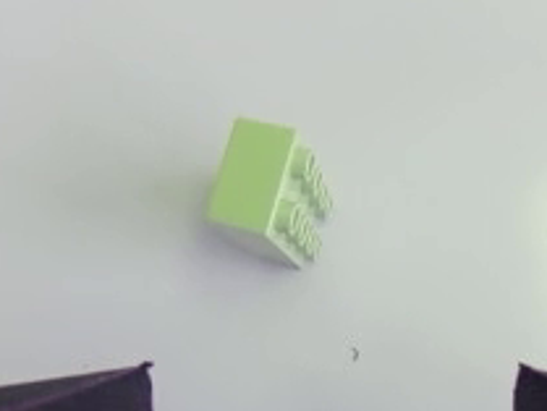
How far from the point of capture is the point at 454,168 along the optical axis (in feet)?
0.705

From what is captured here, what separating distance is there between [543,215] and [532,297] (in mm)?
31

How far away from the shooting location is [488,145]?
8.44 inches

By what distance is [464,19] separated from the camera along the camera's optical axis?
0.229 m

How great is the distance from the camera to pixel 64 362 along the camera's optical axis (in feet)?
0.749

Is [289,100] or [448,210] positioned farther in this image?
[289,100]

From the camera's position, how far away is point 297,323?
213mm

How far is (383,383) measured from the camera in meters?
0.201

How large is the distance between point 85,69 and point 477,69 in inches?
6.78

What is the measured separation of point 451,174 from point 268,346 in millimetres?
93

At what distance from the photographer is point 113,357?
0.737ft

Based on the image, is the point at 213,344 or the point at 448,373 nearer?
the point at 448,373

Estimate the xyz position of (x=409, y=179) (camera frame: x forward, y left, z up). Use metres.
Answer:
(0.218, -0.050, 0.010)

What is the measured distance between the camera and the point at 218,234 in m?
0.228

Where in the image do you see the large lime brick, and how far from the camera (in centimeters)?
[268,189], 16.1 centimeters

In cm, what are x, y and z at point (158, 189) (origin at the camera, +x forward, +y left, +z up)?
(23.8, 4.7, 0.6)

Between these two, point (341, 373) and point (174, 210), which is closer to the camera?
point (341, 373)

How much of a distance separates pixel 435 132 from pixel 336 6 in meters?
0.071
